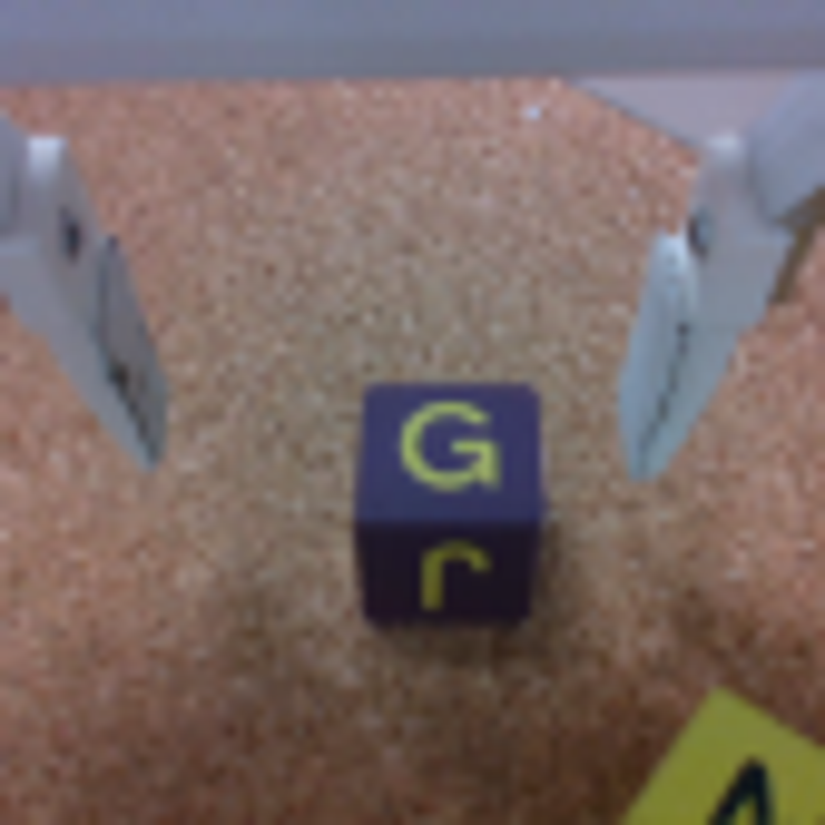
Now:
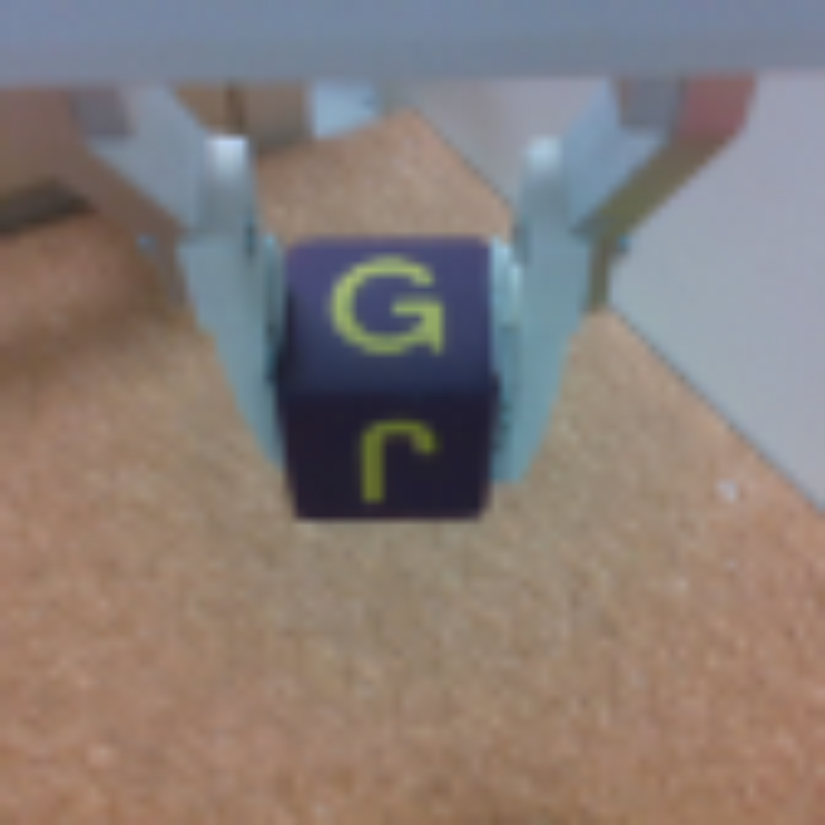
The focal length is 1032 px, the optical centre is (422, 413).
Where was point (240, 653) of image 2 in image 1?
out of view
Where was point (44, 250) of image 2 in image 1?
out of view
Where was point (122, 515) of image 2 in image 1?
out of view
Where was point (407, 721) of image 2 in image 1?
[174, 366]
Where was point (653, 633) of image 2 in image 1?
[463, 246]
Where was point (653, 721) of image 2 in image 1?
[470, 323]
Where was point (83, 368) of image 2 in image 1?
out of view
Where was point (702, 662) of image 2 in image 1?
[522, 263]
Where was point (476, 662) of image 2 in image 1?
[256, 301]
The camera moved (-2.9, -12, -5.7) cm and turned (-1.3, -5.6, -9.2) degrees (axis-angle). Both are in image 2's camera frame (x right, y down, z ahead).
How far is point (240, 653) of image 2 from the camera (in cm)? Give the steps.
Same point in image 1: out of view, so can't triangulate
Estimated depth ~ 33.1 cm
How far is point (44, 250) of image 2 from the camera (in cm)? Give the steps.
Same point in image 1: out of view, so can't triangulate
Estimated depth ~ 45.1 cm
